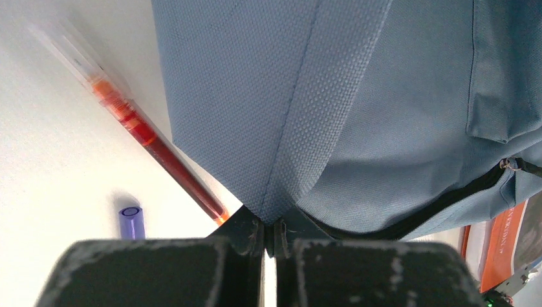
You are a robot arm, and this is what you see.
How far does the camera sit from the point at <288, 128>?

3.8 inches

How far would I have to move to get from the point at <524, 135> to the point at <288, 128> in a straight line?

9.8 inches

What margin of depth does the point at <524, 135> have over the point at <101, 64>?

4.1 inches

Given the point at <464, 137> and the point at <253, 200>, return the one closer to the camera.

The point at <253, 200>

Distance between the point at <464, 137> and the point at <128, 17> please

10.4 inches

